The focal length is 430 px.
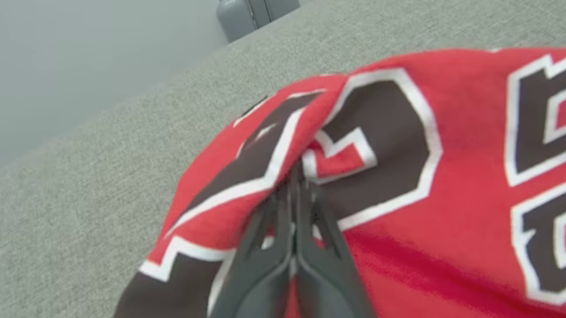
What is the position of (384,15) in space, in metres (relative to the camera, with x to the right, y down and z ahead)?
(0.059, -0.083, 0.247)

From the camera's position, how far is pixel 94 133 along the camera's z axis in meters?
0.25

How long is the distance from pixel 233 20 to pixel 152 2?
101 millimetres

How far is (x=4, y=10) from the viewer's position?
0.44m

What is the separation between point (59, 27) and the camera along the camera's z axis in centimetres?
47.0

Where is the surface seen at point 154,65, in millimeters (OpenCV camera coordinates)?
(-166, -121, 552)

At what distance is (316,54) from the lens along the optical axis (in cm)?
23.7

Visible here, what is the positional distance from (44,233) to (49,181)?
3.7cm

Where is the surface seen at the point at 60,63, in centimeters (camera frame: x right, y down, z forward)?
(-26.0, -11.3, 49.7)

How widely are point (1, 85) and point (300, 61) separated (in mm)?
416

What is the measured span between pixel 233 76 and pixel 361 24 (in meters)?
0.08

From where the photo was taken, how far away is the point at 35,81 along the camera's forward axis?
49.6 cm

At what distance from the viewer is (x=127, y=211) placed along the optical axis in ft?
0.64

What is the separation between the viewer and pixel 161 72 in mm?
559

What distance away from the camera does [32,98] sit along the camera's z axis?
1.663 feet

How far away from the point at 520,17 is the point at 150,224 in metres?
0.20

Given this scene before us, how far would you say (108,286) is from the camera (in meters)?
0.17

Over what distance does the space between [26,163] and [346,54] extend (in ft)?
0.63
